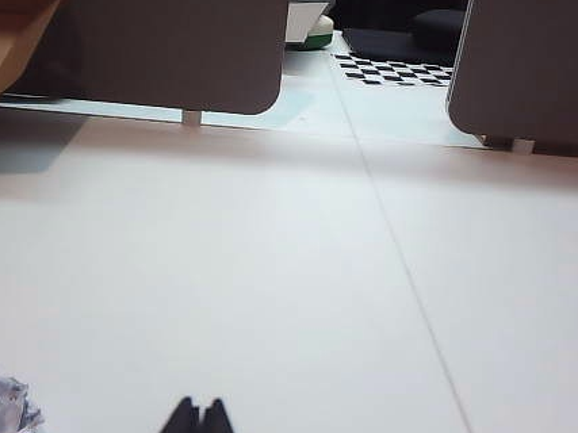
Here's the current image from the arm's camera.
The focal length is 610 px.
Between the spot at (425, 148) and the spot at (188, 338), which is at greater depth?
the spot at (425, 148)
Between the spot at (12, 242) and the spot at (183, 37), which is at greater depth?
the spot at (183, 37)
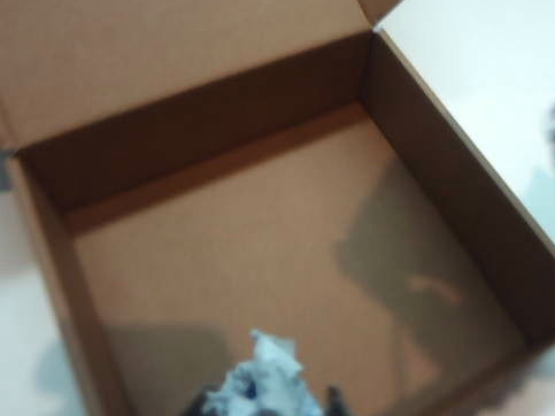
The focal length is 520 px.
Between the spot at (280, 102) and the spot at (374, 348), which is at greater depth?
the spot at (280, 102)
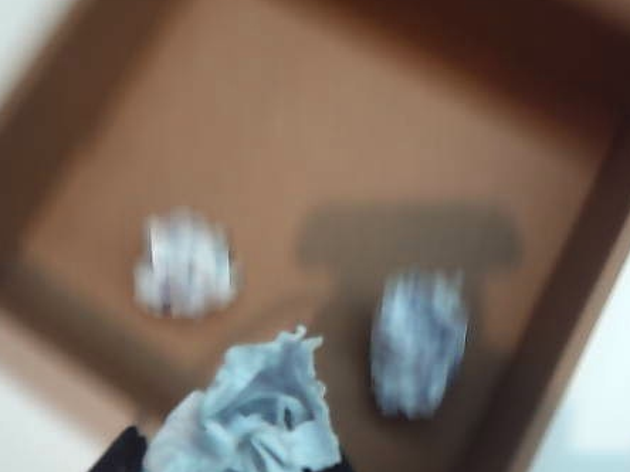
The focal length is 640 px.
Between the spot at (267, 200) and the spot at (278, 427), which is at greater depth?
the spot at (267, 200)
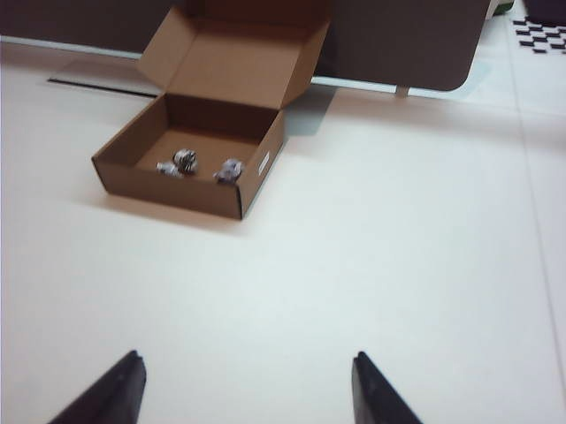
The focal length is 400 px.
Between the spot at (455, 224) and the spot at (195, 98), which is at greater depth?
the spot at (195, 98)
